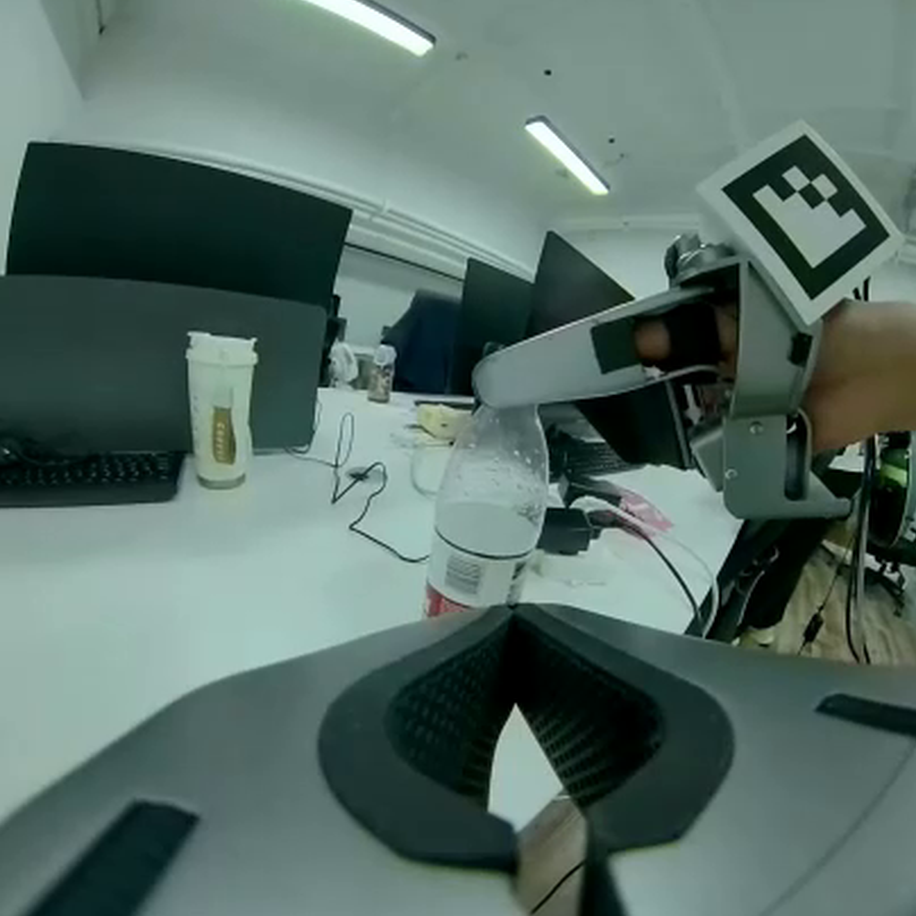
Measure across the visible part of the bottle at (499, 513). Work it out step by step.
Real size ≈ 6.0 cm
Edges: (437, 506), (543, 518)
Size in pixels = √((543 - 437)² + (518 - 506)²) = 107 px
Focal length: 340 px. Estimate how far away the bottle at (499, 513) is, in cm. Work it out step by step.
Depth = focal length × real size / size in pixels = 340 × 6.0 / 107 = 19.1 cm
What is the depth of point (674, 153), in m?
2.553
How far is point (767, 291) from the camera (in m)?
0.094
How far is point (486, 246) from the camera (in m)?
3.385
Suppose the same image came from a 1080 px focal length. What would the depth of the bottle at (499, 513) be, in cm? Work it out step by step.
Depth = focal length × real size / size in pixels = 1080 × 6.0 / 107 = 60.6 cm
